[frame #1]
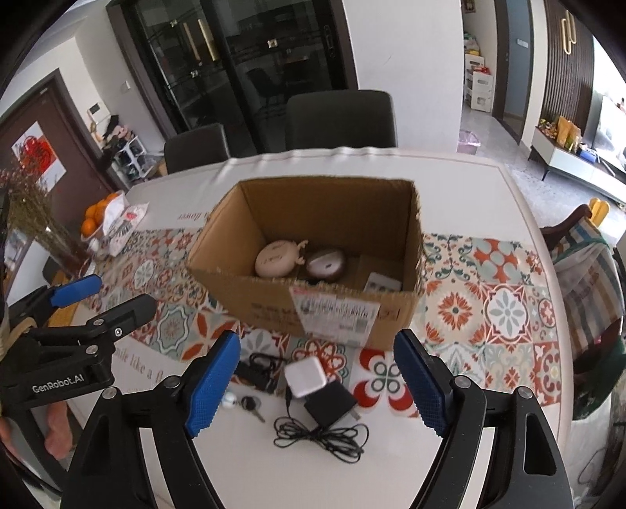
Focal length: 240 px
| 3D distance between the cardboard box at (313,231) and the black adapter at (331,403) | 23.5 centimetres |
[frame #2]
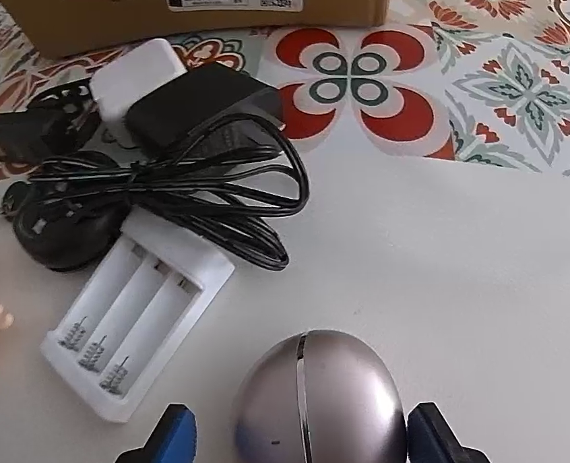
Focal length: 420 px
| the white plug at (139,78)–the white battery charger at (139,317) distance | 10.9 centimetres |
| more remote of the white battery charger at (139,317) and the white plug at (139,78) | the white plug |
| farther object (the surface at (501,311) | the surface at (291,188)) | the surface at (291,188) |
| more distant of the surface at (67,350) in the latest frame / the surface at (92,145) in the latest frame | the surface at (92,145) in the latest frame |
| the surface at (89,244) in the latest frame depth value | 15.4 centimetres |
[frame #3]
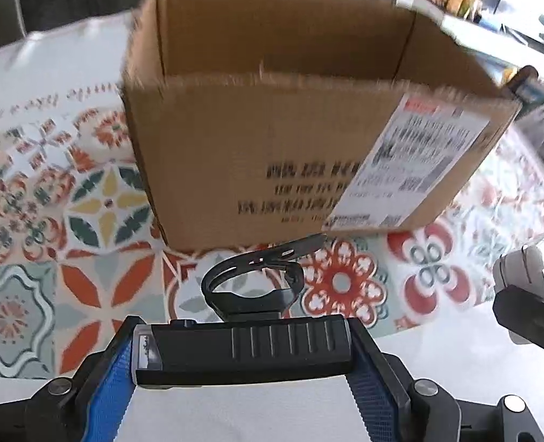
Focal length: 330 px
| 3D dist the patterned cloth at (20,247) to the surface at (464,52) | 40.8 centimetres |
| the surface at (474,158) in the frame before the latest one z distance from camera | 16.5 centimetres |
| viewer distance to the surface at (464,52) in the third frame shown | 20.3 centimetres |
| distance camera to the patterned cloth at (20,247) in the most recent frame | 23.3 centimetres |
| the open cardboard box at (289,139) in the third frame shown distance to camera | 16.5 centimetres |
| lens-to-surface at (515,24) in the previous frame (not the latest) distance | 20.5 centimetres |
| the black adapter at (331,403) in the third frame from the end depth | 24.3 centimetres |
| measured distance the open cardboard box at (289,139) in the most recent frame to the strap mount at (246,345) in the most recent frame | 10.6 centimetres |
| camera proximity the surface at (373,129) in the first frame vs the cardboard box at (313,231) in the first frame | the cardboard box at (313,231) in the first frame |
